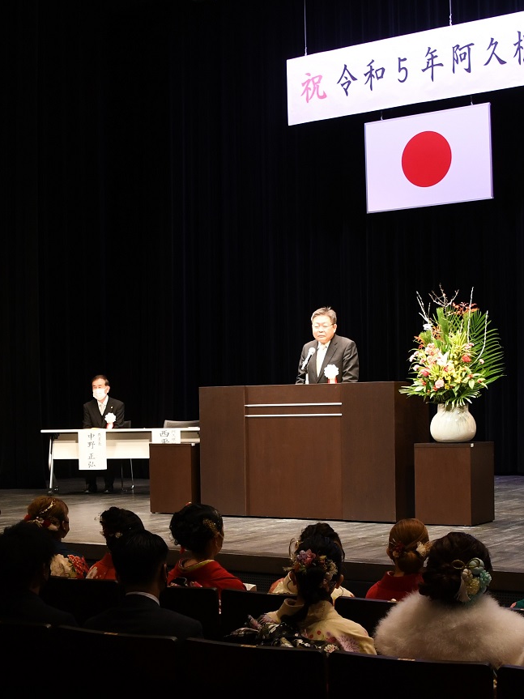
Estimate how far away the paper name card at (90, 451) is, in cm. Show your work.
Edges: (92, 428), (92, 470)
True size ~ 35.7 cm
Size in pixels = 470 - 428 = 42 px
Focal length ~ 1040 px
Depth = focal length * true size / size in pixels = 1040 * 35.7 / 42 = 884.0 cm
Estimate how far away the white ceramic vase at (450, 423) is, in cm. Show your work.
Edges: (430, 425), (476, 425)
True size ~ 28.1 cm
Size in pixels = 476 - 430 = 46 px
Depth = focal length * true size / size in pixels = 1040 * 28.1 / 46 = 635.3 cm
